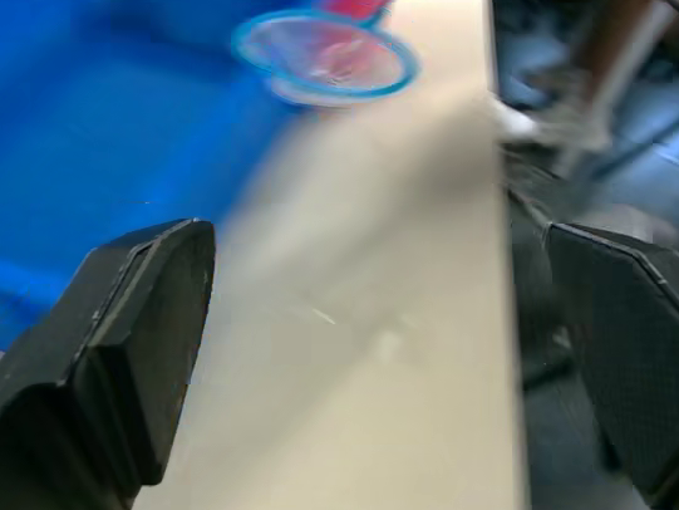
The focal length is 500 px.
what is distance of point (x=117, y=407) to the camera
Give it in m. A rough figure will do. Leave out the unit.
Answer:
0.06
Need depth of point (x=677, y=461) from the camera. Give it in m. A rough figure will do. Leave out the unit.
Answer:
0.06
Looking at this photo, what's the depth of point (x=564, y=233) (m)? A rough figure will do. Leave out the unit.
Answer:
0.09
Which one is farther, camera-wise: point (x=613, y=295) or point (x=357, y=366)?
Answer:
point (x=357, y=366)
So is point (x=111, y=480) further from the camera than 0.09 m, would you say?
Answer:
No
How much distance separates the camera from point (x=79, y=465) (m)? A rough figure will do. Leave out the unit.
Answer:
0.06
